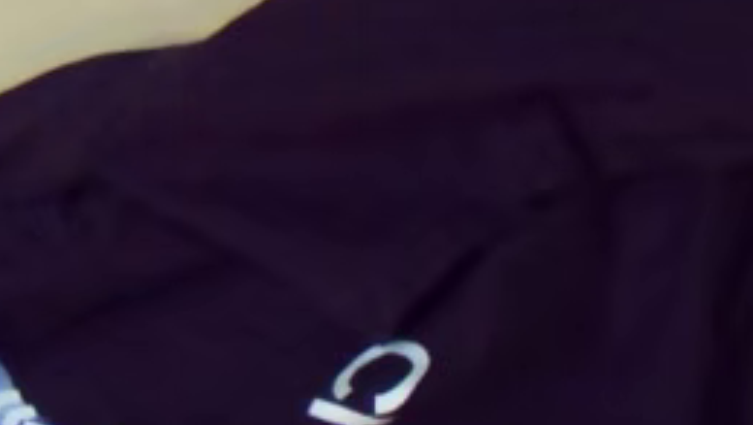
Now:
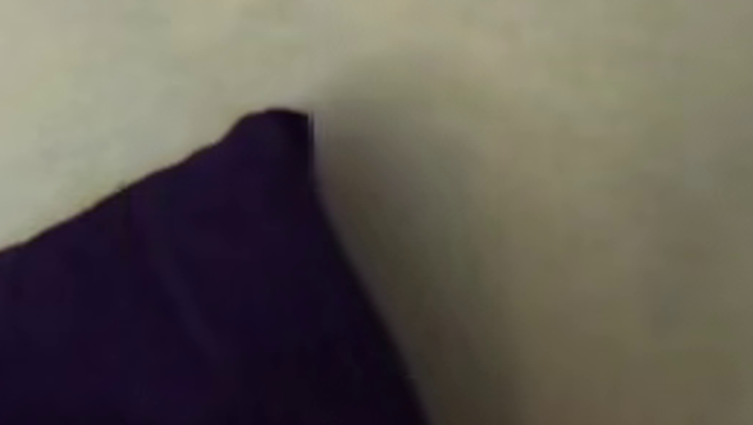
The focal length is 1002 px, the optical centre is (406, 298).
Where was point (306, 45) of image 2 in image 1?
out of view
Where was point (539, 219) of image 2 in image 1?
out of view
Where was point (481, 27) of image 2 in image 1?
out of view
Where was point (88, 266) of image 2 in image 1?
out of view
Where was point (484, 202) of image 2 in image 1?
out of view
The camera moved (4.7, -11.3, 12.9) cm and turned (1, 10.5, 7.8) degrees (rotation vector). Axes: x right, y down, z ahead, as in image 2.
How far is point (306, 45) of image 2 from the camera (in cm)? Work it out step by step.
In image 1: out of view, so can't triangulate
Estimated depth ≈ 16.7 cm
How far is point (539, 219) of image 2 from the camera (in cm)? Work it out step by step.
In image 1: out of view, so can't triangulate
Estimated depth ≈ 15.4 cm
